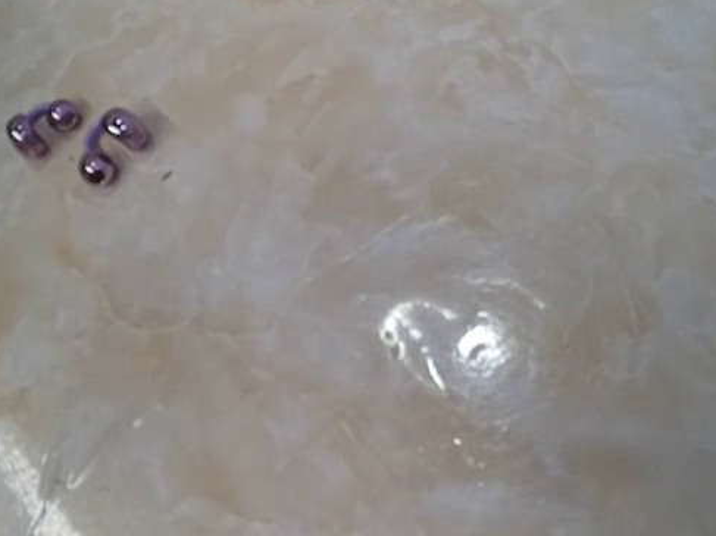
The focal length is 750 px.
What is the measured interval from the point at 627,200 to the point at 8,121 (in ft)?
0.804

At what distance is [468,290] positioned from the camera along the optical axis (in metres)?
0.229

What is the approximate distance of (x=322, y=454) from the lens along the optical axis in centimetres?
22.1

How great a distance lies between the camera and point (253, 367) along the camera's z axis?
23.5 cm

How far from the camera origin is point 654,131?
0.233 meters

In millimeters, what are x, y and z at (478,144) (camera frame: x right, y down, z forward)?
(40, -41, 245)

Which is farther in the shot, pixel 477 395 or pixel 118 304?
pixel 118 304

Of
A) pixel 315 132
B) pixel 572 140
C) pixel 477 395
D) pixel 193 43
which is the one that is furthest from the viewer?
pixel 193 43

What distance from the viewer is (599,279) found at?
22.1 centimetres

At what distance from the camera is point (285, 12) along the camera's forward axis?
0.281 m

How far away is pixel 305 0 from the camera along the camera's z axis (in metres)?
0.281

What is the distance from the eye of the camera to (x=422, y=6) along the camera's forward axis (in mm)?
268

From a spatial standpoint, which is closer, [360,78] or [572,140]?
[572,140]

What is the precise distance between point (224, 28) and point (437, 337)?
150mm

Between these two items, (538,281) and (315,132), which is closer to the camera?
(538,281)

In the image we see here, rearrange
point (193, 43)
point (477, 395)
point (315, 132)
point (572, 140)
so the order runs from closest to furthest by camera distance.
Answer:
point (477, 395) < point (572, 140) < point (315, 132) < point (193, 43)

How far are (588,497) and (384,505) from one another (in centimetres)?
5.9

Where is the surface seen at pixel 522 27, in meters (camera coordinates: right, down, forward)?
(0.058, -0.085, 0.256)

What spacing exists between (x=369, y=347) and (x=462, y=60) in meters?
0.106

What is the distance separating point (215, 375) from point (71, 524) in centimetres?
7.0

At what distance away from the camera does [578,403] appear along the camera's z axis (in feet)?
0.691

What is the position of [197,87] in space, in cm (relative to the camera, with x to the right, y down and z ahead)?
(-6.1, -6.9, 27.8)

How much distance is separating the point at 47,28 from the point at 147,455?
0.644ft
